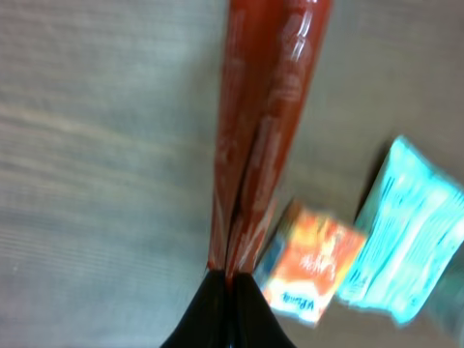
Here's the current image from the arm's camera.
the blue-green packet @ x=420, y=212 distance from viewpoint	21.1 cm.
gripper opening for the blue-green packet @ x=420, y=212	6.8 cm.
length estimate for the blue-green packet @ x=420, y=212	11.6 cm.
